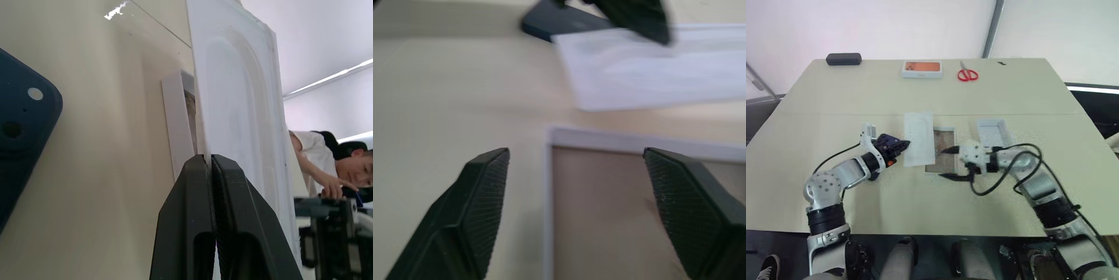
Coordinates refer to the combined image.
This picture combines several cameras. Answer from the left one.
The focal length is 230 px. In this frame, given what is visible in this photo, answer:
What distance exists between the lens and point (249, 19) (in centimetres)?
17.7

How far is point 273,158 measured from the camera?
0.18 meters

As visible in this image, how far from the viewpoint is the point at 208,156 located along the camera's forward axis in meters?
0.09

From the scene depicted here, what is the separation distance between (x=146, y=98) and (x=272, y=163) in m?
0.11

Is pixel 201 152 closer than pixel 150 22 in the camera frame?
Yes

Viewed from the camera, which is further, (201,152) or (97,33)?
(97,33)

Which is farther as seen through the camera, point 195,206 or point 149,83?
point 149,83

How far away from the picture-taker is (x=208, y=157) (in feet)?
0.30

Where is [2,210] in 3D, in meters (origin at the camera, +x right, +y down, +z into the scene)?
(-0.070, 0.026, 0.085)

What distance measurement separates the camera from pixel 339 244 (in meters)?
0.17

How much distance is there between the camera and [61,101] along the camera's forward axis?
0.12 meters

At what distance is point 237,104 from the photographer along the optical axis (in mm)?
159

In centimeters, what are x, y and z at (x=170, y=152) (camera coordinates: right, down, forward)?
(-1.4, 0.9, 19.5)

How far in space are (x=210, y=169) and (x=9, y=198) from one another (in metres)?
0.08

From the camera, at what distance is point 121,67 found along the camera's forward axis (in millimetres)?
177

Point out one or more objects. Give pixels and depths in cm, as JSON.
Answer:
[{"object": "phone", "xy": [24, 122], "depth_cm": 10.0}]

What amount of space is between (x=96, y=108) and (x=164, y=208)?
0.10m

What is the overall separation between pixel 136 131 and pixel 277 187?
0.372ft
